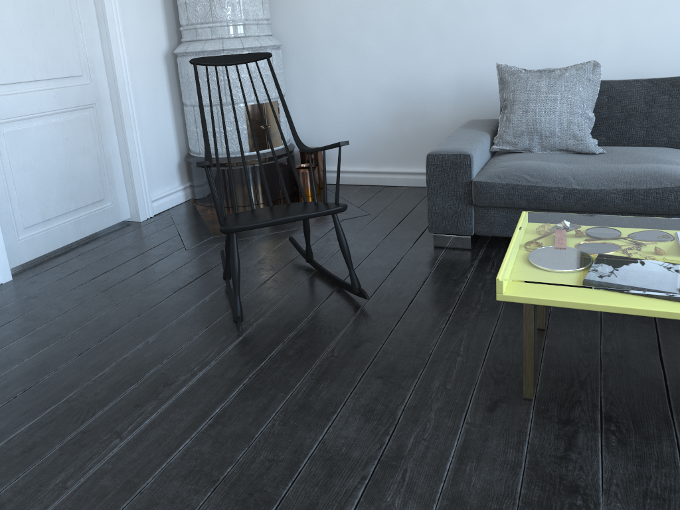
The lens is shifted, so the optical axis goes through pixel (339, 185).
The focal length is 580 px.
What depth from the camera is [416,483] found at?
1397 millimetres

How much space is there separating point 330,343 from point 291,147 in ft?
7.29

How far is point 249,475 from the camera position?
1.47 m

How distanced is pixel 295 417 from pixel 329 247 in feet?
4.55

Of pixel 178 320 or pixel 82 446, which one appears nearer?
pixel 82 446

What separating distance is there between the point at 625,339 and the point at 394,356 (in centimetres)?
77

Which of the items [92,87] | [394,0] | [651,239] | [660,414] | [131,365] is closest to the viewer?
[660,414]

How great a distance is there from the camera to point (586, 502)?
1.30 metres

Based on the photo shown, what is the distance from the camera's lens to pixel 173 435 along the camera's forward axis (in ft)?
5.38

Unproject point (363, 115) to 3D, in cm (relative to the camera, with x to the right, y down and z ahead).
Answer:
(17, -49, 410)

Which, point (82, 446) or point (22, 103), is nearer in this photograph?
point (82, 446)

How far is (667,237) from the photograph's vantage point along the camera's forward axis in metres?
10.1

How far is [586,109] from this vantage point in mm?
2982

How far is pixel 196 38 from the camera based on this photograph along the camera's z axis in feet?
12.2

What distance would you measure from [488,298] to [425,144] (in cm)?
181

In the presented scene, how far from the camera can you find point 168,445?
160cm

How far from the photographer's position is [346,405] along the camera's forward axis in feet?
5.62

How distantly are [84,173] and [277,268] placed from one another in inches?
55.8

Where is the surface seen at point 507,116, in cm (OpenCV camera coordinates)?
(88, -36, 307)

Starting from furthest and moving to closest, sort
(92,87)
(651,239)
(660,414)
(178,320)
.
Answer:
(651,239) > (92,87) > (178,320) > (660,414)

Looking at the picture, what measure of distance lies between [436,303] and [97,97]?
2381mm

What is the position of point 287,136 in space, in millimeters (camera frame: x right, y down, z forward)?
(-369, -342, 4090)

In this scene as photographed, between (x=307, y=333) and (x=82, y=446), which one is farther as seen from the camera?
(x=307, y=333)
